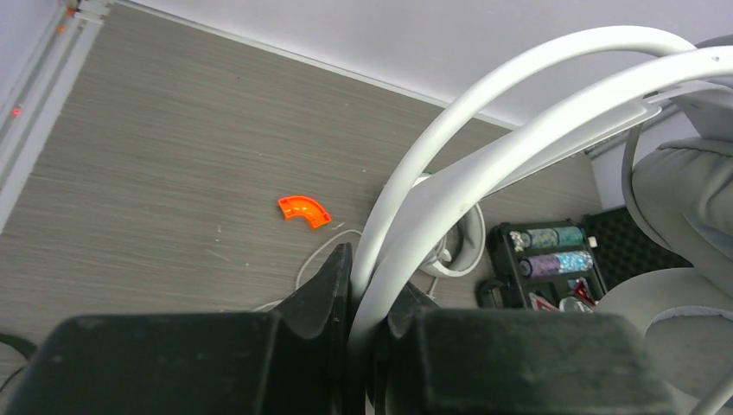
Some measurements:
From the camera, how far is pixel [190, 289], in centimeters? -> 50.5 cm
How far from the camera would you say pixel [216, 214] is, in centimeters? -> 55.7 cm
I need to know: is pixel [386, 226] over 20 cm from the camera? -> Nope
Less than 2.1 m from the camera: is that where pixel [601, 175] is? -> Yep
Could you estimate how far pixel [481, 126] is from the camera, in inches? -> 34.1 in
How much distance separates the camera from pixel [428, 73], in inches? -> 31.1 in
